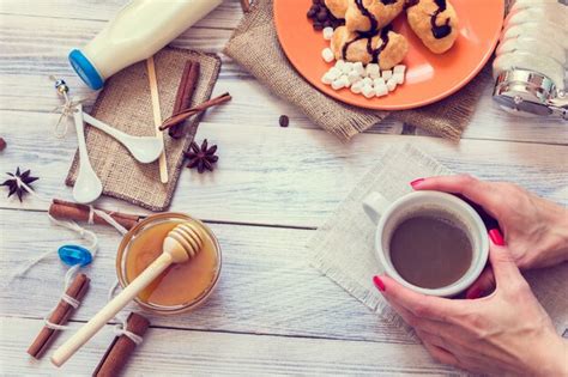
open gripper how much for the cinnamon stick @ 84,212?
Approximately 1.2 cm.
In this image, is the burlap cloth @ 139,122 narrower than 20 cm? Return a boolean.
True
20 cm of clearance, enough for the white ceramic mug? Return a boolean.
True
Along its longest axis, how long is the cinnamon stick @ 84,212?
Approximately 8.4 cm.
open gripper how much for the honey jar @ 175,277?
Approximately 8.9 cm.
